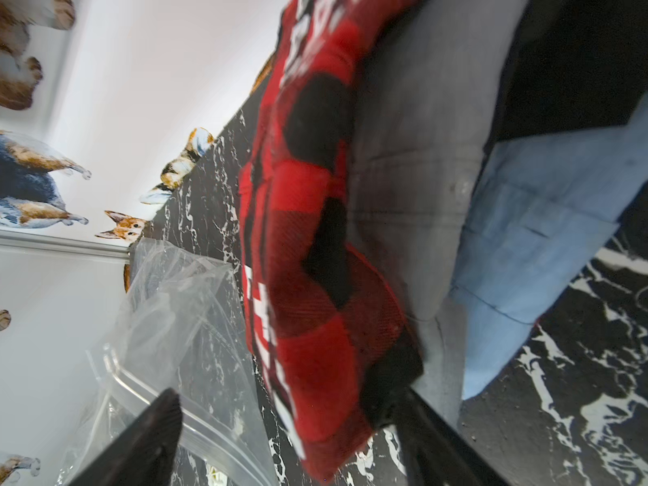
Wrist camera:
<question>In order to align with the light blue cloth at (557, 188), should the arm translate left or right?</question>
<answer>right</answer>
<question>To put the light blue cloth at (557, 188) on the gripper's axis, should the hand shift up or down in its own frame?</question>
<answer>up</answer>
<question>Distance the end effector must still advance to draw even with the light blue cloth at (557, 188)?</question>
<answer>~69 mm</answer>
